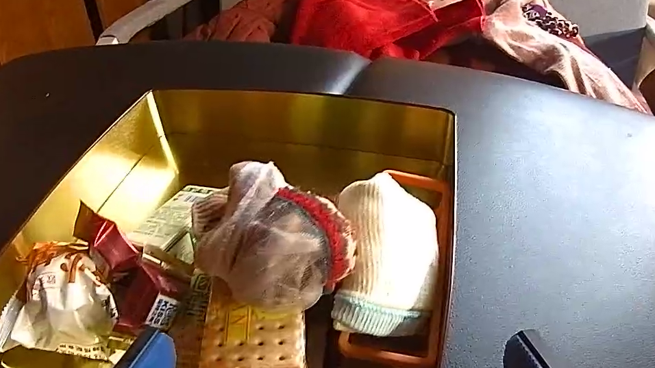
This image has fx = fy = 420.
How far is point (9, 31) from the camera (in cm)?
83.8
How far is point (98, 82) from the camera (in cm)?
52.5
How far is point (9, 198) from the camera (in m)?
0.350
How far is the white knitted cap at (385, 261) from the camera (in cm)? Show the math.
Real size ≈ 7.9 cm
Opposite edges: (382, 337), (390, 174)
Size in the image = √((390 - 382)² + (337 - 174)²) = 163 px
Depth = focal length × real size / size in the image = 420 × 7.9 / 163 = 20.4 cm
